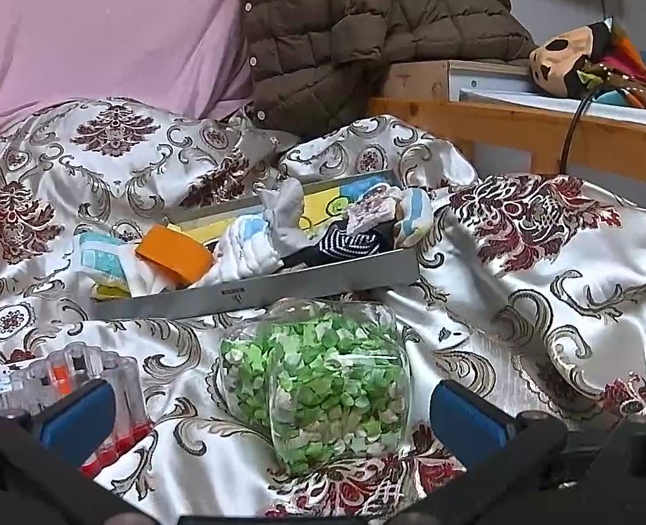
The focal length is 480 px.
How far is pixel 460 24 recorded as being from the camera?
94.8cm

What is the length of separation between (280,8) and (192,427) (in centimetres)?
100.7

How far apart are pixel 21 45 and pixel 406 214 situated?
1262 millimetres

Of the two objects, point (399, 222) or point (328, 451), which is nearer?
point (328, 451)

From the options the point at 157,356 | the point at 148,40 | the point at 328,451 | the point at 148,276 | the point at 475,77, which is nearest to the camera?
the point at 328,451

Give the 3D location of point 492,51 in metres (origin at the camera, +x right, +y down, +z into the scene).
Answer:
(0.377, -0.460, 0.942)

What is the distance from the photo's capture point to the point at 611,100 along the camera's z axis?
60.7 cm

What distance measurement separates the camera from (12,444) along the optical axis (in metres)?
0.07

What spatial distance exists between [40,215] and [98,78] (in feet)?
2.14

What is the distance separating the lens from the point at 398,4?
96.6 centimetres

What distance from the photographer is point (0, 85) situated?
106.8 centimetres

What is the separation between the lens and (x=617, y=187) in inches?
20.07

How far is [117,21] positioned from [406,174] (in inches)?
40.38

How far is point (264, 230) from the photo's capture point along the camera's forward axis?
510 mm

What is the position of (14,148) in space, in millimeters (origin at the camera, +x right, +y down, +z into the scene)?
(-639, -248, 845)

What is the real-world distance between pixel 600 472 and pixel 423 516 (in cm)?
3.3

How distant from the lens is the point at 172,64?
4.182 ft

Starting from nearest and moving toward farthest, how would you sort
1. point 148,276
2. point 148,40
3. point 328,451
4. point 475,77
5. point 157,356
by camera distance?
point 328,451
point 157,356
point 148,276
point 475,77
point 148,40

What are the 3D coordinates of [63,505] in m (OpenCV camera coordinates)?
(-0.037, 0.035, 0.056)

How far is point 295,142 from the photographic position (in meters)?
1.06

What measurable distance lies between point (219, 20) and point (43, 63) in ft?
1.75

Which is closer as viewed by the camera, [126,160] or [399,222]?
[399,222]

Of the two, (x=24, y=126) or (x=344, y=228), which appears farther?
(x=24, y=126)
